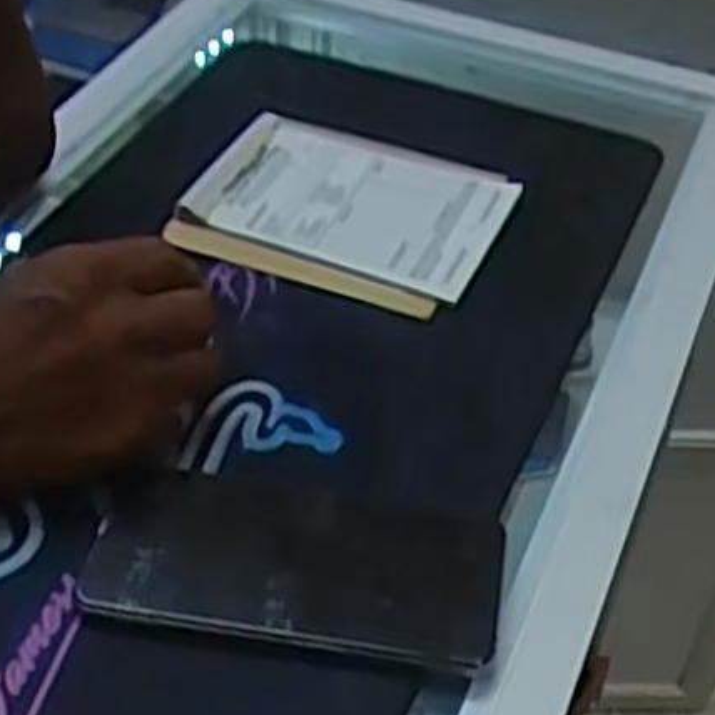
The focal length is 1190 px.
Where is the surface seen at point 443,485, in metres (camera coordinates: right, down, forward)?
(0.040, 0.059, 0.545)

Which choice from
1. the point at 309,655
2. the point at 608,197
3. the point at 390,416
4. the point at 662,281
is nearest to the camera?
the point at 309,655

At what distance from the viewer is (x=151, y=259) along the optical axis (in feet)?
1.707

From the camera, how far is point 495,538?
0.510m

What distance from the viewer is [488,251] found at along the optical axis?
0.662m

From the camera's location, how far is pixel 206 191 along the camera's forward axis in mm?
694

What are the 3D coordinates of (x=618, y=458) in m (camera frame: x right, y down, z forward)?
(0.120, 0.046, 0.541)

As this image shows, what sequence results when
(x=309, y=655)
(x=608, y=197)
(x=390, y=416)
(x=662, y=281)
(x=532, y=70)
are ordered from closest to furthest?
(x=309, y=655) → (x=390, y=416) → (x=662, y=281) → (x=608, y=197) → (x=532, y=70)

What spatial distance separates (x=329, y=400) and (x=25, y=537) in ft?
0.508

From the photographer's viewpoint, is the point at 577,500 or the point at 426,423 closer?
the point at 577,500

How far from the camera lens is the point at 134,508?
507 mm

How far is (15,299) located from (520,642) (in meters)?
0.248

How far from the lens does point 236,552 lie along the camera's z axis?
493 millimetres

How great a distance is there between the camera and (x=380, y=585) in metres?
0.482

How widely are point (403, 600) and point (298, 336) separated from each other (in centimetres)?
18.1

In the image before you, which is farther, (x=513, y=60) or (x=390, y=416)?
(x=513, y=60)

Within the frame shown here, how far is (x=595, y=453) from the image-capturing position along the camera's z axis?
53.9cm

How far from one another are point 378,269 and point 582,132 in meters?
0.210

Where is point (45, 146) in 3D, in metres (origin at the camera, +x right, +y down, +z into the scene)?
(-0.168, -0.114, 0.655)

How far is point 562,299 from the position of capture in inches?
25.65

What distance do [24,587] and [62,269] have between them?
0.132 meters

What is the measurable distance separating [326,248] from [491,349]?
11.1 centimetres

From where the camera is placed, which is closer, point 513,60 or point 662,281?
point 662,281
